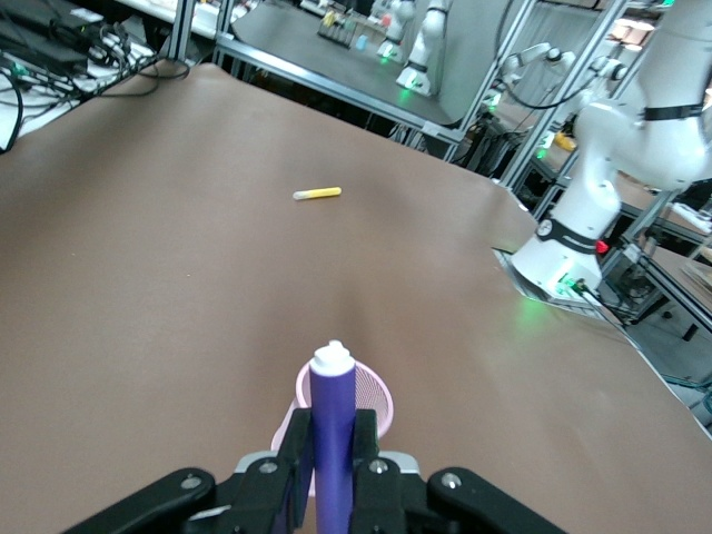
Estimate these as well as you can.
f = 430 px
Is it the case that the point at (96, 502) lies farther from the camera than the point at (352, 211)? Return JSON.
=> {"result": false}
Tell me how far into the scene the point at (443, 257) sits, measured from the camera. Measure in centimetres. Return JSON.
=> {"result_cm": 90.5}
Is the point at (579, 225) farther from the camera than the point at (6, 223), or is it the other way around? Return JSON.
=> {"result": "point at (579, 225)"}
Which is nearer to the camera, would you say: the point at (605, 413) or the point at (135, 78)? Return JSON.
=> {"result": "point at (605, 413)"}
